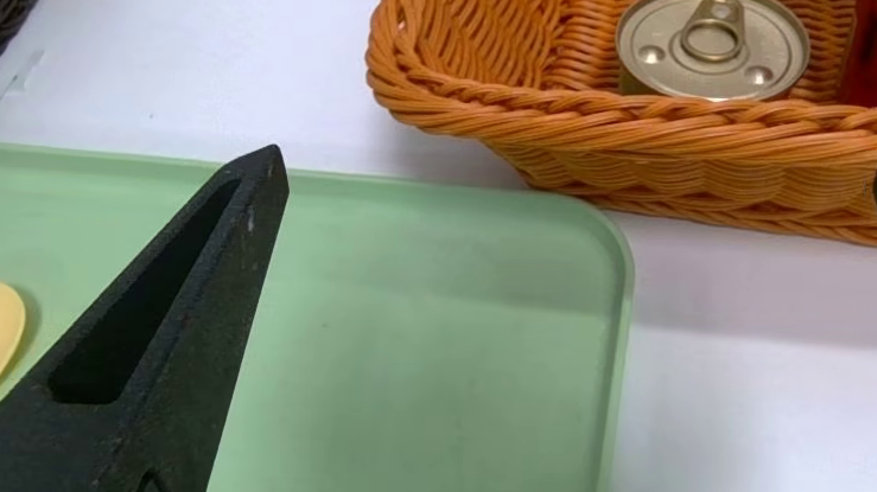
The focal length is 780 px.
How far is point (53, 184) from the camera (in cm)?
32.9
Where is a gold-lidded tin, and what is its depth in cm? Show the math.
Location: (713, 42)
Endpoints: (617, 41), (808, 41)
Apparent size = 808 - 617 = 191 px
Real size: about 6.6 cm
Depth = focal length * real size / apparent size = 780 * 6.6 / 191 = 27.0 cm
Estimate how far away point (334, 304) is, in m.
0.272
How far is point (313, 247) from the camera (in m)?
0.289
